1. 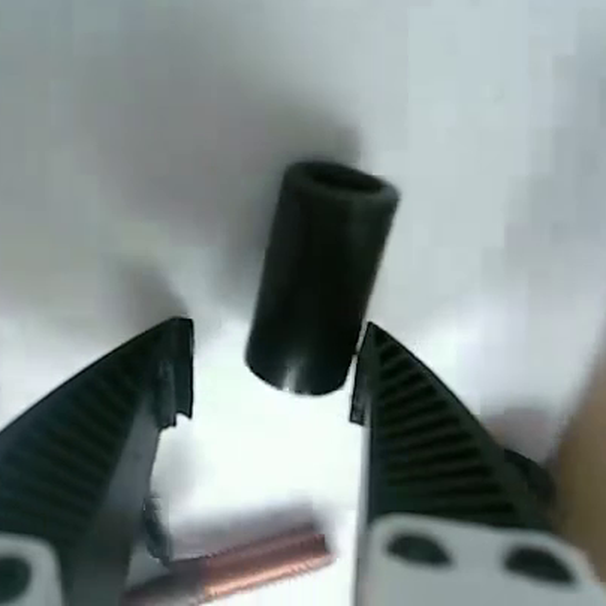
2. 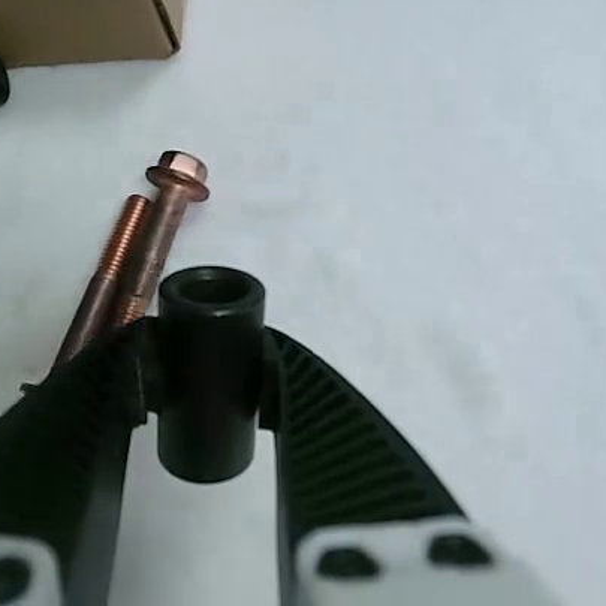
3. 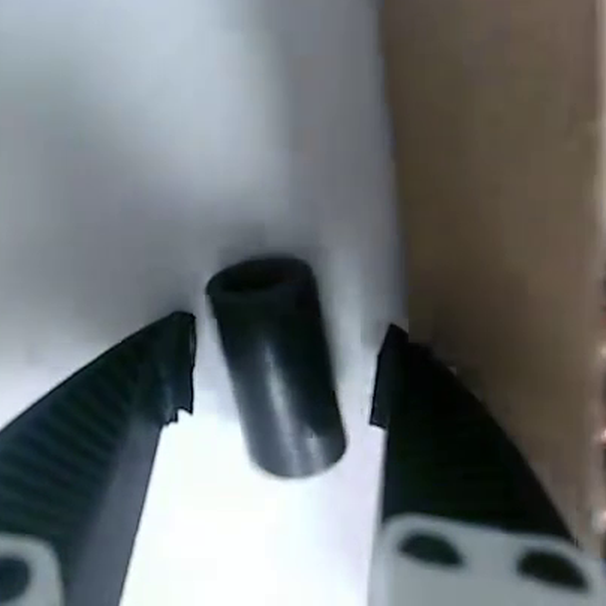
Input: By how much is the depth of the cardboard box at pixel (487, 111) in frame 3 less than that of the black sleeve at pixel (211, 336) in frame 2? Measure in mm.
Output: 28 mm
